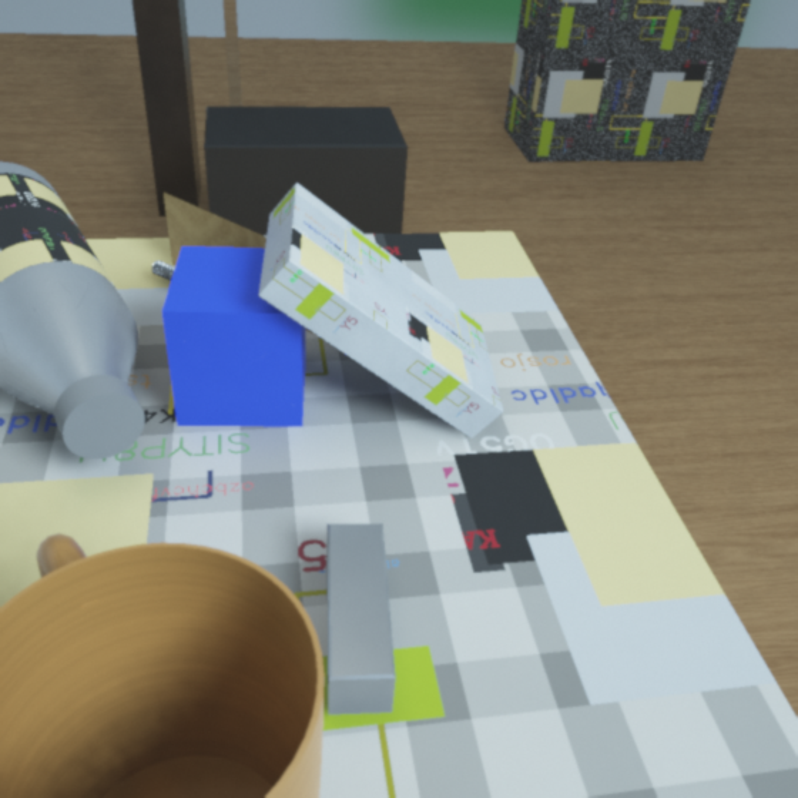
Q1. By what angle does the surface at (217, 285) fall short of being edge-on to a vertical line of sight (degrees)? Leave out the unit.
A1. 90

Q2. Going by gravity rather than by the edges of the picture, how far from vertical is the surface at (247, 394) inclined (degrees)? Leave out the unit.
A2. 0

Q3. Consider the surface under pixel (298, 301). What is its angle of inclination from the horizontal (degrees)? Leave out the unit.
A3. 90

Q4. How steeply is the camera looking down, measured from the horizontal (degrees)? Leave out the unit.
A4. 38

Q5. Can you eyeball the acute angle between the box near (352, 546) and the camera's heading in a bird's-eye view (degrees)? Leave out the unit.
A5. 7

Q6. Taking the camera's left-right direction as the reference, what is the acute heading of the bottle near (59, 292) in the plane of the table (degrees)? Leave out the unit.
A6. 59

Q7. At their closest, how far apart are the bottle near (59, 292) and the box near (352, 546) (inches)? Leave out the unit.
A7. 3.3

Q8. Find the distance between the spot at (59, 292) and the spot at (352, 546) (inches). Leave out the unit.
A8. 6.2

